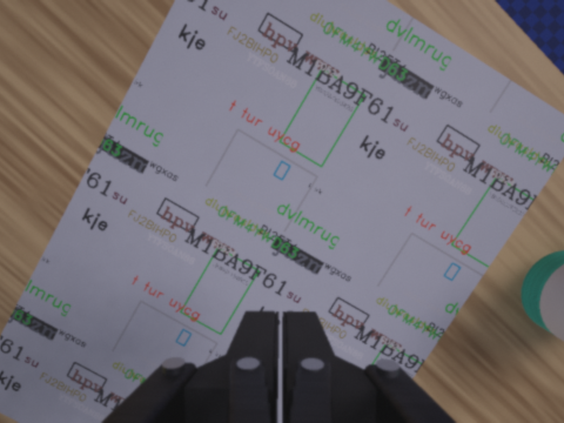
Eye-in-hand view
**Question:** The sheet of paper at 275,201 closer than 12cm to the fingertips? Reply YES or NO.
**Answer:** YES

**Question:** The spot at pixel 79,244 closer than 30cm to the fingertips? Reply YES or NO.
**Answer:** YES

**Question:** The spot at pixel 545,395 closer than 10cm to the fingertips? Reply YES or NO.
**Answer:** NO

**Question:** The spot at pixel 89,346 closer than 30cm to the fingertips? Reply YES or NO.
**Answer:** YES

